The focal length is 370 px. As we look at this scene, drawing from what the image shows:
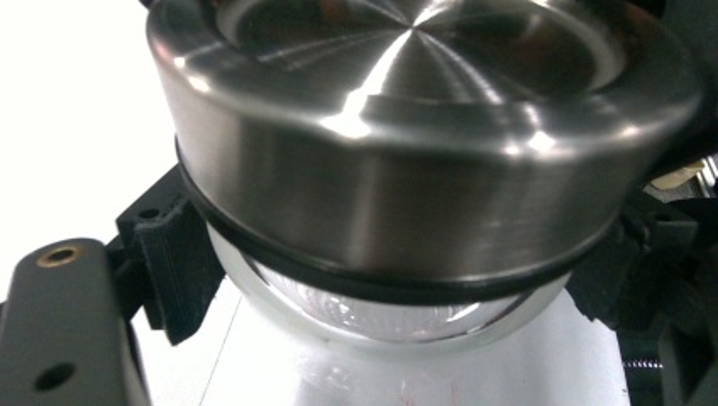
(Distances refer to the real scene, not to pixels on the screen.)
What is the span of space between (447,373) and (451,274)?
15.0 centimetres

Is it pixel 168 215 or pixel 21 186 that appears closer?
pixel 168 215

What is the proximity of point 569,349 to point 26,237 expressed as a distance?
29.7cm

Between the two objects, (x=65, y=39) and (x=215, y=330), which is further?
(x=65, y=39)

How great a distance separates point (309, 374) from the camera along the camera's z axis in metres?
0.171

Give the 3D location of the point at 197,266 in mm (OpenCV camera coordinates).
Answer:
(-36, 14, 81)

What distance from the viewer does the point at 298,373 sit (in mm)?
173

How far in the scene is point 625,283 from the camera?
0.071m

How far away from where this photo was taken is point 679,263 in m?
0.070

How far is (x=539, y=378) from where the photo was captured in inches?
7.11

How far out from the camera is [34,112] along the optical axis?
248 mm

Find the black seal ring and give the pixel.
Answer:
[373, 283]

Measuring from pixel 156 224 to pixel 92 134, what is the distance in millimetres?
226

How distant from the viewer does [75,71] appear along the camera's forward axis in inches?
10.77

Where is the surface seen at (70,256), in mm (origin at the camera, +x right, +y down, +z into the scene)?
(-52, 10, 66)

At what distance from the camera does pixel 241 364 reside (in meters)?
0.173

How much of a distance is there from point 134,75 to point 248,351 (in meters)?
0.229

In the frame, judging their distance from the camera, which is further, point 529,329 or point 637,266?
point 529,329
